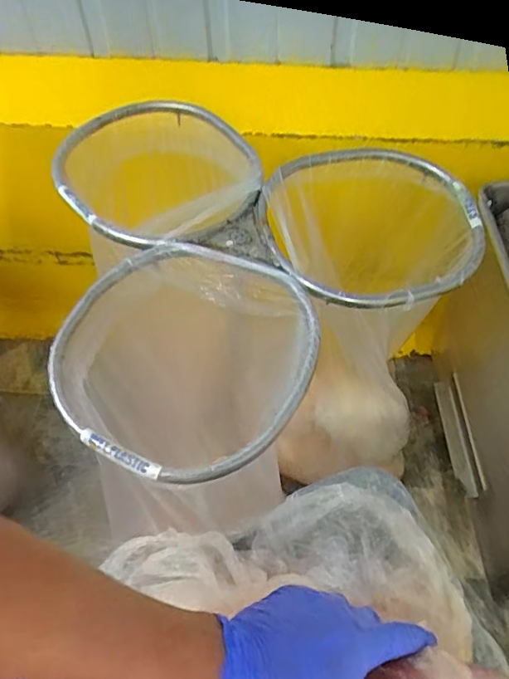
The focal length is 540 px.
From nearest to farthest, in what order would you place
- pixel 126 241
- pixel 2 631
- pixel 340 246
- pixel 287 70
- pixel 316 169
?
pixel 2 631 → pixel 126 241 → pixel 316 169 → pixel 340 246 → pixel 287 70

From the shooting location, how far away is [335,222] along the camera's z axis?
925 mm

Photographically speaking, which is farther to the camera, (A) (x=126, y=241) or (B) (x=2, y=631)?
(A) (x=126, y=241)

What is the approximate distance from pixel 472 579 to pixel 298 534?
85.5cm

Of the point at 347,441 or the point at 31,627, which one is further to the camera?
the point at 347,441

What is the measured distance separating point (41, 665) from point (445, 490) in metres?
1.18

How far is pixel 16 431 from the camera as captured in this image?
1456 millimetres

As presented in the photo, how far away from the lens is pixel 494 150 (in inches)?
40.30

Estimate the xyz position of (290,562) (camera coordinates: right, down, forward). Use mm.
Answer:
(36, 225, 549)

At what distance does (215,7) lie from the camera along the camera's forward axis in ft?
3.17

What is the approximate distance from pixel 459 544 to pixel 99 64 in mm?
1296

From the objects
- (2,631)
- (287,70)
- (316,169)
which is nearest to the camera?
(2,631)

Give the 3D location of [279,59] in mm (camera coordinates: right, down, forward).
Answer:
(49, -546, 1062)

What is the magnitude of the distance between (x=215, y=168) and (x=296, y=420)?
553 mm

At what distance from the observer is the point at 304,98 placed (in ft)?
3.87

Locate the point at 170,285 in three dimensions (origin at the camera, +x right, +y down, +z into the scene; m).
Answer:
(-0.118, -0.076, 0.760)

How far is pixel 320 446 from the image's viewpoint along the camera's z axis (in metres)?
1.20

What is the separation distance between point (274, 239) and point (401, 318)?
0.30 m

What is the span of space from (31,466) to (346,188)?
1.09 meters

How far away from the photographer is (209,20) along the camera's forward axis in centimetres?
98.4

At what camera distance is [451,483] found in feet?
4.29

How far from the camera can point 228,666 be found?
32.5 centimetres
